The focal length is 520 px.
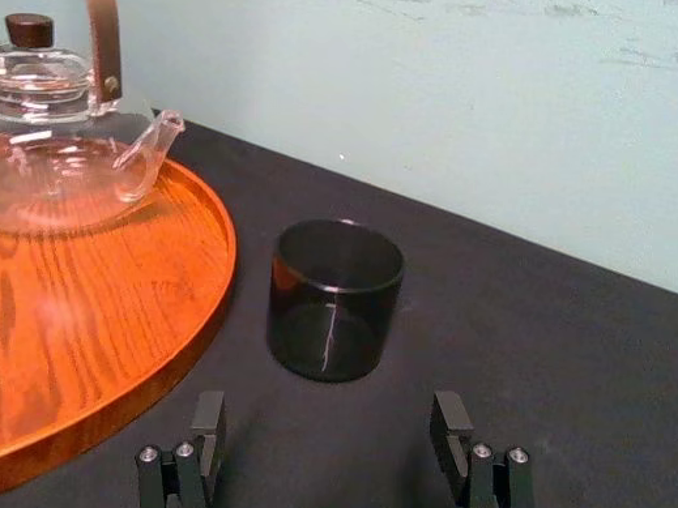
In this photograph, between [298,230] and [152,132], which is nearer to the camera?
[298,230]

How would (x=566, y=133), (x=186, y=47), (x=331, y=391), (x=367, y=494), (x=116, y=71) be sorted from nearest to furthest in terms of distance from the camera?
(x=367, y=494) → (x=331, y=391) → (x=116, y=71) → (x=566, y=133) → (x=186, y=47)

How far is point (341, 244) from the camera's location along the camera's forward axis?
28.6 cm

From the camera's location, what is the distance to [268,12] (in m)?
0.456

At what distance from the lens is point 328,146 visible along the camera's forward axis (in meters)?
0.481

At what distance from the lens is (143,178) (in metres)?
0.321

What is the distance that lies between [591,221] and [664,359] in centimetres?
12.4

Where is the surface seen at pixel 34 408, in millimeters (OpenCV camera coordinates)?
(-131, 66, 213)

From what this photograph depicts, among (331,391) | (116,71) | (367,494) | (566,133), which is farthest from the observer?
(566,133)

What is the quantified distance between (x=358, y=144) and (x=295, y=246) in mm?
218

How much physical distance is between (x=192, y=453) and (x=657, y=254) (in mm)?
377

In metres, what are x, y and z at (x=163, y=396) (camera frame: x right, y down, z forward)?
(-0.082, 0.067, 0.236)

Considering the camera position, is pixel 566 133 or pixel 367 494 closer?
pixel 367 494

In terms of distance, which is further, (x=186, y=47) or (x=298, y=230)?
(x=186, y=47)

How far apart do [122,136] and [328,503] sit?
0.241m

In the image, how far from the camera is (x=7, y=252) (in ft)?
0.982

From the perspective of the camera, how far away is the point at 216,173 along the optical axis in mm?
444

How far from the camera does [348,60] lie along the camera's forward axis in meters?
0.440

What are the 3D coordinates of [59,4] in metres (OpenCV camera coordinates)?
(-0.320, -0.287, 0.568)

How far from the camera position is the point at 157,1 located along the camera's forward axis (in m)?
0.505

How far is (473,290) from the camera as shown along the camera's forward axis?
13.77 inches

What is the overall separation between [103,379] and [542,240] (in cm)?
34.4

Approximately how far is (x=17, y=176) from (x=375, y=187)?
0.931ft
